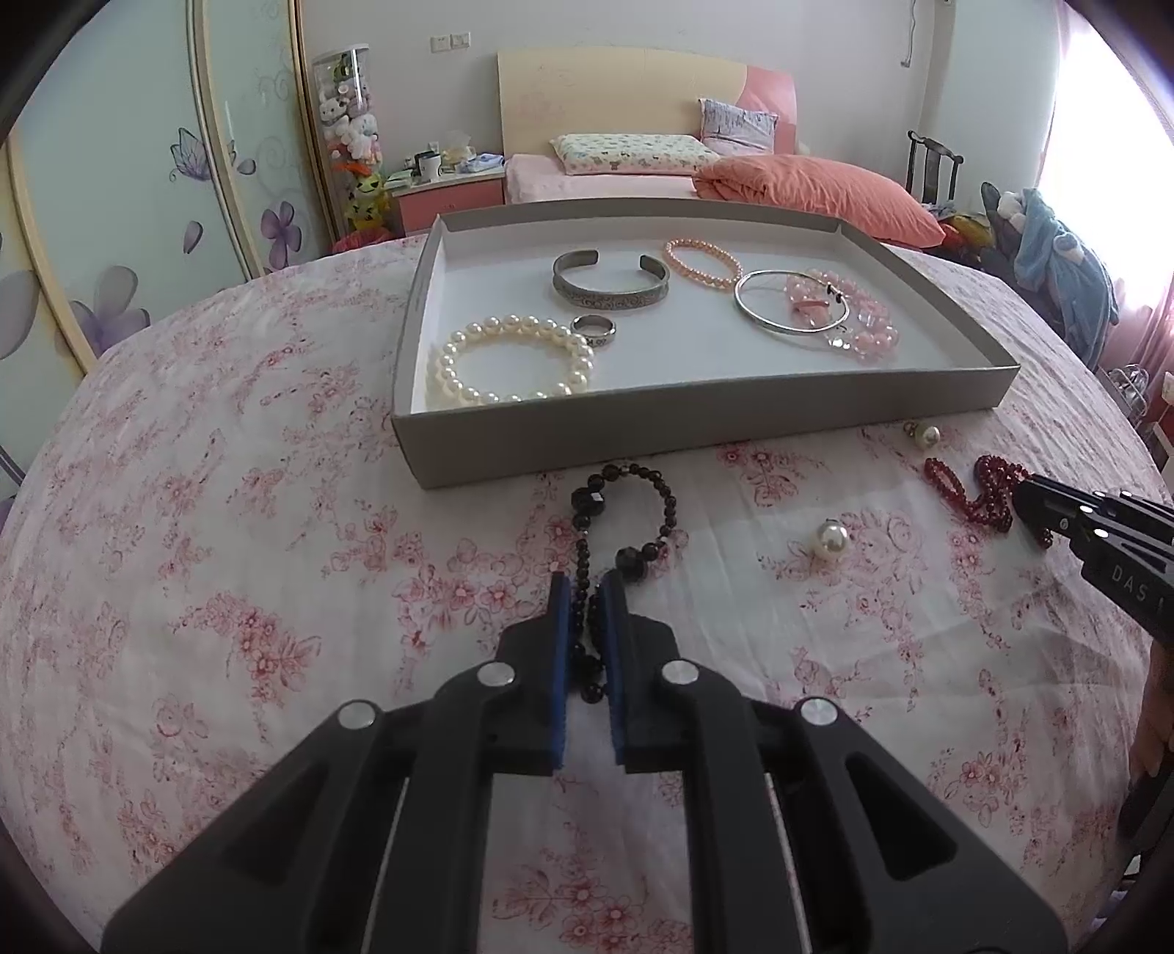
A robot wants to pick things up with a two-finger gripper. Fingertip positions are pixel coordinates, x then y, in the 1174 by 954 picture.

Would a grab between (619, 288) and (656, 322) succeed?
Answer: Yes

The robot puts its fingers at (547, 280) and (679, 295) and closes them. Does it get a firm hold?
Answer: No

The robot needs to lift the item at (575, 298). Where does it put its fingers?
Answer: [[557, 307], [676, 277]]

